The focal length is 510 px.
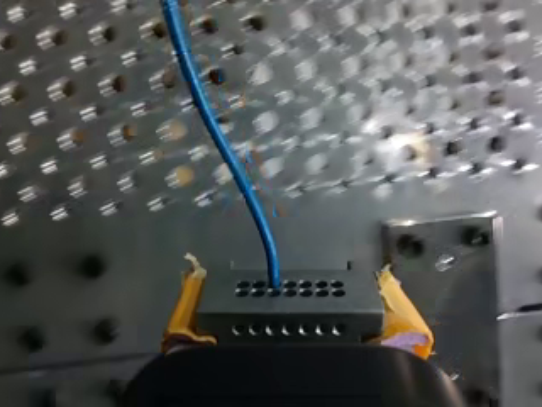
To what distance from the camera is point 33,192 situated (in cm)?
21.5

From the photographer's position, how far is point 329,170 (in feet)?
0.73

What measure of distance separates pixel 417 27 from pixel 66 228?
0.559 ft

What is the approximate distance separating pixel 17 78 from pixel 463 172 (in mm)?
191

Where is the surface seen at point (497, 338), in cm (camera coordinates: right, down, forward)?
(10.8, 6.4, 24.0)

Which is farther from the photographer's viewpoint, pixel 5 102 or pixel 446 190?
pixel 446 190

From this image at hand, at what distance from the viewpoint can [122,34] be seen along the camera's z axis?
0.681 ft

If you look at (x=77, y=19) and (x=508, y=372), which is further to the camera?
(x=508, y=372)

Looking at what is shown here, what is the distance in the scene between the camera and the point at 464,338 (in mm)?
238

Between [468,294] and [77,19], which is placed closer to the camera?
[77,19]

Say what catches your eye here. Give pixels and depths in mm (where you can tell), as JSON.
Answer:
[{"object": "dark connector", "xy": [302, 314], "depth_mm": 105}, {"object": "blue cable", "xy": [219, 144]}, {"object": "perforated table", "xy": [444, 102], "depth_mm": 223}]

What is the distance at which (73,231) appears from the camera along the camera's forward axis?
218mm

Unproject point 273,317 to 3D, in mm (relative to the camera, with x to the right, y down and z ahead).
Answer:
(1, 24, 106)

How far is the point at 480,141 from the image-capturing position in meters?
0.23

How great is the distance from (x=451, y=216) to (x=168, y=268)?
0.424 ft

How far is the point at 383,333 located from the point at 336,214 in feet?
0.40

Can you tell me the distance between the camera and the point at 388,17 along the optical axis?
0.706 feet

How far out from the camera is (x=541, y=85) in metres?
0.23
